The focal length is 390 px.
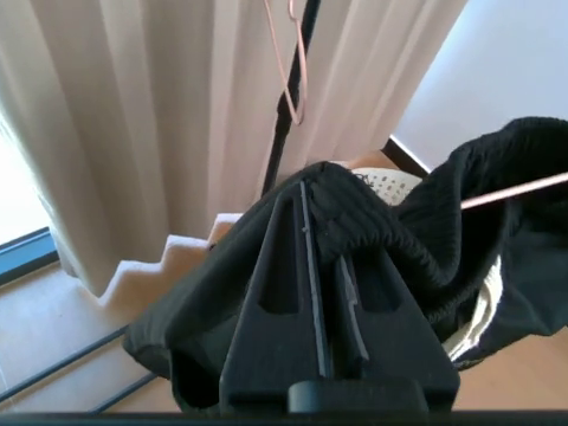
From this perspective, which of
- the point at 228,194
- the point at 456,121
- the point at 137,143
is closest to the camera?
the point at 137,143

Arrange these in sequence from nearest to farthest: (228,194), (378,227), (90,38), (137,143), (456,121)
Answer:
(378,227)
(90,38)
(137,143)
(228,194)
(456,121)

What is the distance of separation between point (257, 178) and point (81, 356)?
0.738 metres

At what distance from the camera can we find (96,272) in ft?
3.681

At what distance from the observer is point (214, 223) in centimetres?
131.7

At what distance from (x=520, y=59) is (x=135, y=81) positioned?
4.235ft

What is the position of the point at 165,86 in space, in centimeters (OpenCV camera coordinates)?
(-24.9, -26.5, 81.0)

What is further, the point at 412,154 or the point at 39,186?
the point at 412,154

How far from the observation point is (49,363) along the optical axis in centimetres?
110.1

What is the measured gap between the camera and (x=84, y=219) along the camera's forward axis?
947 millimetres

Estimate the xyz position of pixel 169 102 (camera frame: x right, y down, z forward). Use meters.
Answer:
(-0.248, -0.241, 0.840)

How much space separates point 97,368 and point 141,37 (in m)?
0.922

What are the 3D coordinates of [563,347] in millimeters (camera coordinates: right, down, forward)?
(1055, 507, 1429)

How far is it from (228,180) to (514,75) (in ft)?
3.588

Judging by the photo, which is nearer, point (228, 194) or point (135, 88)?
point (135, 88)

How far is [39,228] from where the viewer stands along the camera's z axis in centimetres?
122.7

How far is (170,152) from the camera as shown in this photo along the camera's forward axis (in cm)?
94.9

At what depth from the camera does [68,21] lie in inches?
26.17

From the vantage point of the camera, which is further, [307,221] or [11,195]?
[11,195]

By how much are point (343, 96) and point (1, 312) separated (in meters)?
1.215

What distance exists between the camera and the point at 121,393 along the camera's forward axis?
1076 mm

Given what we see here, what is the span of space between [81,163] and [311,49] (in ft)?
1.901

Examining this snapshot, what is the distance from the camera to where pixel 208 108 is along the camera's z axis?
887 mm
